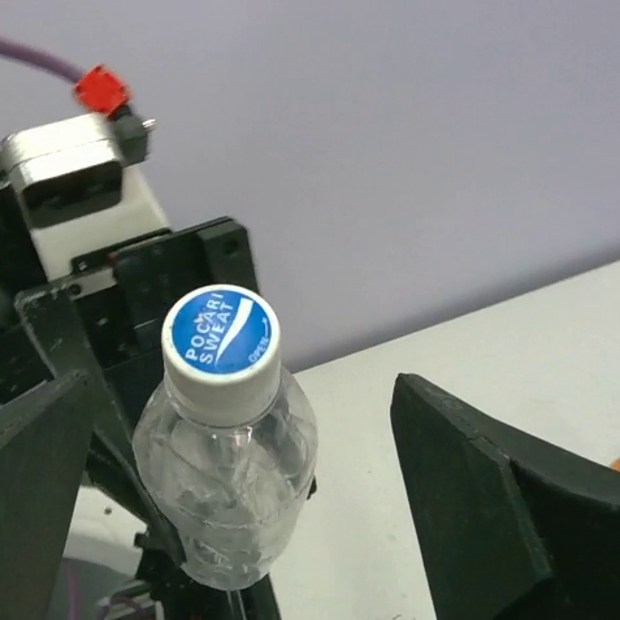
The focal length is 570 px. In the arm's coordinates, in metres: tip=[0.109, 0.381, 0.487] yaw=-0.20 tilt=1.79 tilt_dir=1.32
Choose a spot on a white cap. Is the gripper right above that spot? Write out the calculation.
White cap: pixel (221, 328)
Going straight down, the gripper lands at: (241, 380)
Error right in the image ≈ -0.002 m
Error up in the image ≈ 0.003 m
Image right, in the arm's axes = (cos(yaw), sin(yaw)) = (cos(-0.20), sin(-0.20)) = (0.980, -0.199)
Image up, in the arm's axes = (-sin(yaw), cos(yaw)) = (0.199, 0.980)
Move = error right × image right + error up × image up = -0.002 × (0.980, -0.199) + 0.003 × (0.199, 0.980) = (-0.001, 0.003) m
Target = tip + move = (0.109, 0.381) + (-0.001, 0.003) = (0.108, 0.384) m
Distance to move = √((-0.001)² + 0.003²) = 0.003 m
Lined up (within 0.02 m)? 0.003 < 0.02, so yes
